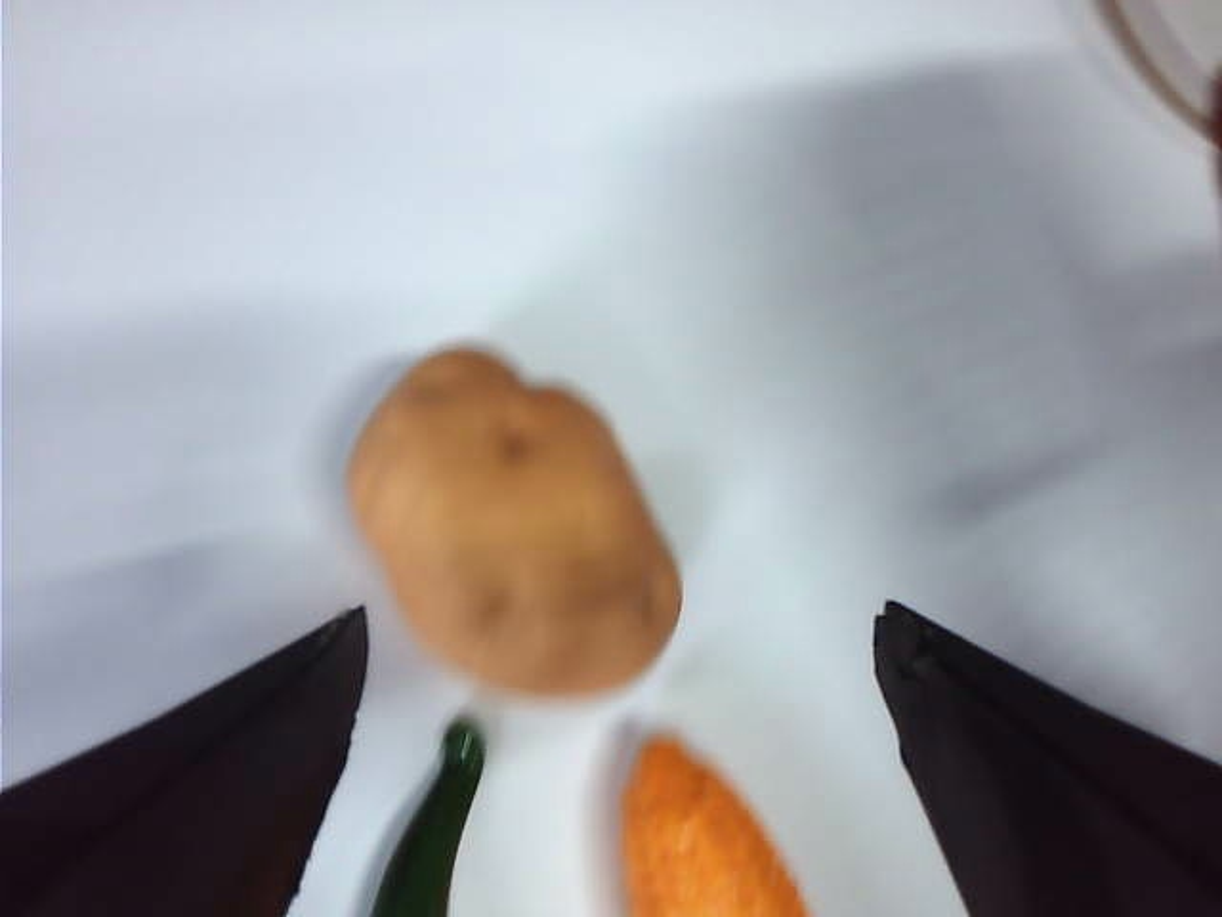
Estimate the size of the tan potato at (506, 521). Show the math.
Actual span ≈ 8.9 cm
Edges: (425, 359), (591, 691)
Span in the image = sqrt((591 - 425)^2 + (691 - 359)^2) = 371 px
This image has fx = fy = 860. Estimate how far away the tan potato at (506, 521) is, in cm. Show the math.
Depth = focal length * actual span / span in the image = 860 * 8.9 / 371 = 20.6 cm
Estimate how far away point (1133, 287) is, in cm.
38.8
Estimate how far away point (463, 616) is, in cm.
19.3
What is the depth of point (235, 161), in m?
0.255
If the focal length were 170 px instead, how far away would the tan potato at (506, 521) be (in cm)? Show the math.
Depth = focal length * actual span / span in the image = 170 * 8.9 / 371 = 4.1 cm
